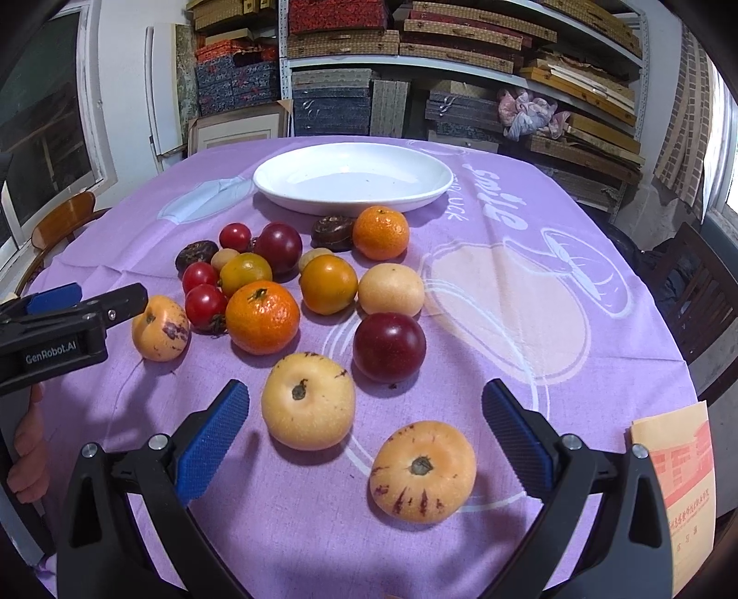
the surface at (243, 471) camera depth: 11.6 cm
the surface at (384, 436) depth value: 13.4 cm
depth of the surface at (221, 163): 50.4 cm
deeper of the surface at (569, 159) and the surface at (383, 353): the surface at (569, 159)
range to the surface at (249, 91): 112.2 cm
